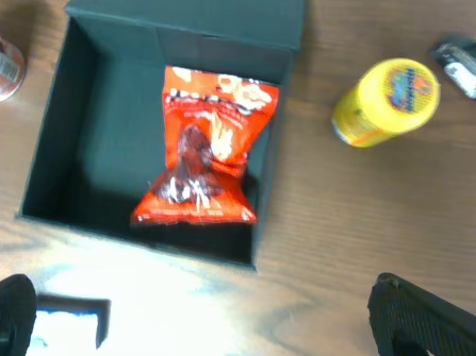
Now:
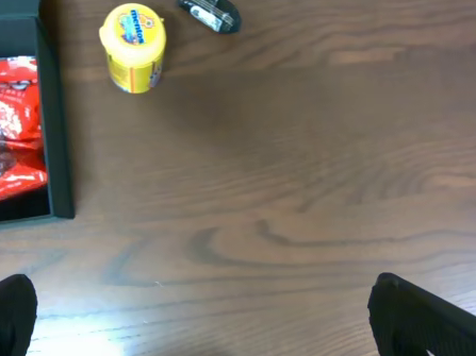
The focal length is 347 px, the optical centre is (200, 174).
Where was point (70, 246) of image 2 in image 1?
[236, 282]
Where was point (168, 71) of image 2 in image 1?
hidden
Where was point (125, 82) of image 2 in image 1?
[353, 134]
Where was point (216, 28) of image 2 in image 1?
[473, 94]
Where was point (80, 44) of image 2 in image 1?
[309, 76]
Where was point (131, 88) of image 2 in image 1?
[354, 141]
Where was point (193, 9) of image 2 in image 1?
[451, 65]
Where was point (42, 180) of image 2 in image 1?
[244, 218]
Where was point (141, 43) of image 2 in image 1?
[408, 110]
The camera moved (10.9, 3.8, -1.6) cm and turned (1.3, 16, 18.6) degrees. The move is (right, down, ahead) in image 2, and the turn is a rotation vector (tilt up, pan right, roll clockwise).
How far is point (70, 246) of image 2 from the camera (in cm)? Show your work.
Same point in image 1: (236, 282)
Lens distortion: small
Without the rotation = (236, 282) rotated by (-1.3, -16, -18.6) degrees = (174, 289)
Shift in x = 174 - 70 = 104 px
Pixels from centre = 174 - 200 = -26 px
Depth = (focal length × move right - pixels from centre × move ahead) / shift = (347 × 10.9 - (-26) × (-1.6)) / 104 = (3782.3 - 41.6) / 104 = 3740.7 / 104 = 36.0 cm
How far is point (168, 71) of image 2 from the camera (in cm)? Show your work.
Same point in image 1: hidden, so can't triangulate
Depth ≈ 40.1 cm
